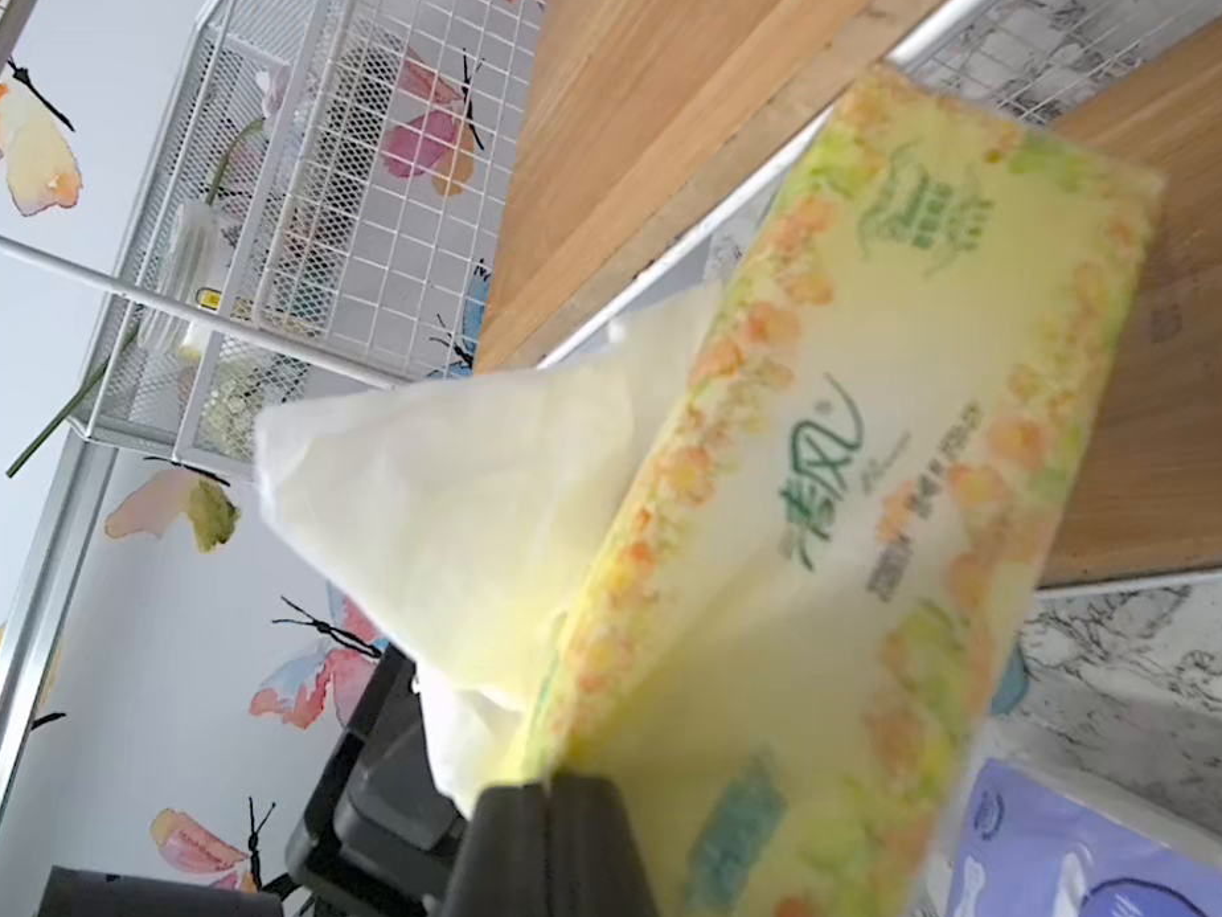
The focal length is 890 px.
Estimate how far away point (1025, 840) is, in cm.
27.4
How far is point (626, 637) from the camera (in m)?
0.092
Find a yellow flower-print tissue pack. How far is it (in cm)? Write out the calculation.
Location: (890, 544)
Edges: (616, 521), (1000, 671)
Apparent size = sqrt((1000 - 616)^2 + (671 - 521)^2) = 412 px
Actual size: about 4.1 cm
Distance from the camera = focal length * actual size / apparent size = 890 * 4.1 / 412 = 8.9 cm
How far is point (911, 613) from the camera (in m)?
0.092
